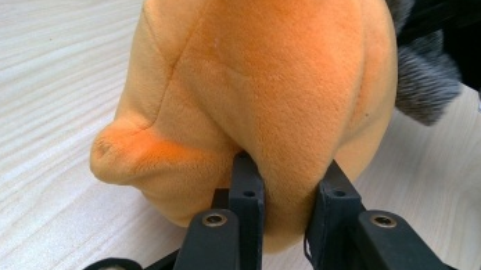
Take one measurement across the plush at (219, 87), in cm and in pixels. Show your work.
Actual size ≈ 9.1 cm
Edges: (130, 56), (378, 145)
Size in the image = √((378 − 130)² + (145 − 56)²) = 263 px
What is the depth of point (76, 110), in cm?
19.0
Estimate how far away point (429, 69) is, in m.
0.154
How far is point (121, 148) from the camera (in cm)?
9.5
